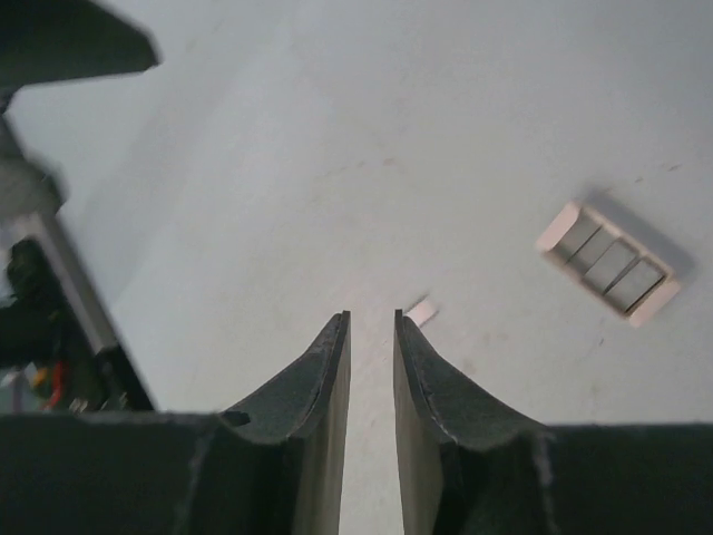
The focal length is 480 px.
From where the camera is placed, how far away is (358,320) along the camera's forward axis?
324 millimetres

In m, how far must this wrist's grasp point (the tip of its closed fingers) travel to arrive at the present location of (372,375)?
0.180

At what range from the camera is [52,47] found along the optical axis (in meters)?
0.181

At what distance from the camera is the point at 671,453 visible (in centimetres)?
3.1

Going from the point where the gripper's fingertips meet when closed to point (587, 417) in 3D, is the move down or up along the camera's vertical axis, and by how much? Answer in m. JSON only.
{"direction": "down", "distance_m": 0.064}

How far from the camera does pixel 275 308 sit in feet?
1.182

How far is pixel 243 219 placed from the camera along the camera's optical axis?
1.219 ft

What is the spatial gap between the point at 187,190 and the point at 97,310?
0.570ft

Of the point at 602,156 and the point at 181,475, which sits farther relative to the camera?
the point at 602,156

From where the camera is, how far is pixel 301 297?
34.7 cm

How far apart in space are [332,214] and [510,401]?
165 millimetres

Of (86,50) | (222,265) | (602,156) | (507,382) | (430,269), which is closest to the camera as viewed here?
(86,50)

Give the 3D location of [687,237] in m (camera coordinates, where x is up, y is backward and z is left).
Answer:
(0.014, -0.224, -0.160)

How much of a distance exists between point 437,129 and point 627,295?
141 millimetres

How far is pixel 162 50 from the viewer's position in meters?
0.408

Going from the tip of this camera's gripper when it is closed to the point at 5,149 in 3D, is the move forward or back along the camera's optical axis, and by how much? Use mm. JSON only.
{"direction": "back", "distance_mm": 37}

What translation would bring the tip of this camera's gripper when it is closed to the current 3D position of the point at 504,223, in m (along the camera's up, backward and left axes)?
(0.042, -0.120, -0.079)

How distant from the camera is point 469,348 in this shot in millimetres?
284

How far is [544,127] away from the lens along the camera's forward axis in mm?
255

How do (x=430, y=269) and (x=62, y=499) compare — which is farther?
(x=430, y=269)

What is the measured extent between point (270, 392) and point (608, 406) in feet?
0.733

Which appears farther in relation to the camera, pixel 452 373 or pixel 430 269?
pixel 430 269

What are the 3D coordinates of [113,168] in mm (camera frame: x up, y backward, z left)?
(91, -452, 225)

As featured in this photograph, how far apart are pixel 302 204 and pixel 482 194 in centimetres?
13.0

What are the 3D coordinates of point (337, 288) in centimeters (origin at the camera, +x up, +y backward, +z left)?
(-1.4, -33.1, 1.3)

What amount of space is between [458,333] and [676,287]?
0.384 ft

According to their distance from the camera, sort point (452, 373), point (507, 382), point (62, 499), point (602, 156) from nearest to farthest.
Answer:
point (62, 499)
point (452, 373)
point (602, 156)
point (507, 382)
